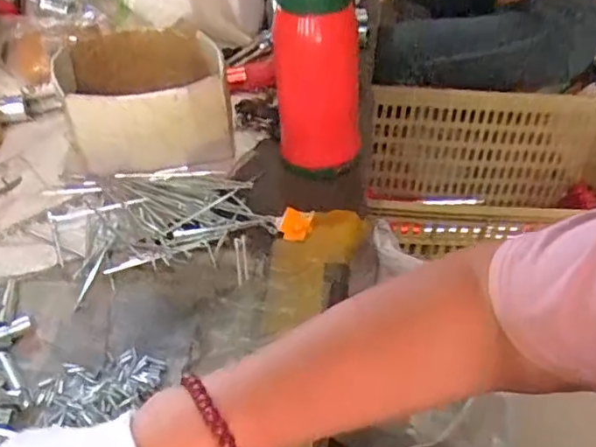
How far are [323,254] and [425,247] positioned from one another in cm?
57.0

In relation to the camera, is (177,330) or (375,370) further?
(177,330)

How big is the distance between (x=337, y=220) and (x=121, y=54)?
318 millimetres

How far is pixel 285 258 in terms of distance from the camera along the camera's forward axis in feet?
1.639

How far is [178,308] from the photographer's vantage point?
454 mm

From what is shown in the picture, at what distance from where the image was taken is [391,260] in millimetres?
751

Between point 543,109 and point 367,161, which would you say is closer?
point 543,109

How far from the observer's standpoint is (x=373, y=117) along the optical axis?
1.332 meters

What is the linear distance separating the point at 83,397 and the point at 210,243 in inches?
6.97

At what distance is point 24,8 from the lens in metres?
0.695

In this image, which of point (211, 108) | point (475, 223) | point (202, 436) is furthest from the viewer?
point (475, 223)

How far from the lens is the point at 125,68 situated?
2.135 feet

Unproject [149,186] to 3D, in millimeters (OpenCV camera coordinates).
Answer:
(-146, -36, 569)

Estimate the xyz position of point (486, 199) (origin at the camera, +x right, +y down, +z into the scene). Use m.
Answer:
(0.463, -0.060, 1.414)

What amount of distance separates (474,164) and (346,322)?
1205 millimetres

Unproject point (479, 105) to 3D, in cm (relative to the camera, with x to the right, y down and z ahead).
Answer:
(41.8, -27.2, 133.5)

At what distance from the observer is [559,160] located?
1407mm

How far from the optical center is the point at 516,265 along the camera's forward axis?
1.036 feet

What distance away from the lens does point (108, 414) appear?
369 mm

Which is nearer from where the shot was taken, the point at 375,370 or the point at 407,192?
the point at 375,370

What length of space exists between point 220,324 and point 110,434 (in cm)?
16.3

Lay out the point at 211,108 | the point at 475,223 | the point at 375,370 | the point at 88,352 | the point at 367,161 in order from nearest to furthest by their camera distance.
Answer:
the point at 375,370, the point at 88,352, the point at 211,108, the point at 475,223, the point at 367,161

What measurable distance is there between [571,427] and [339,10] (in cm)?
39.8
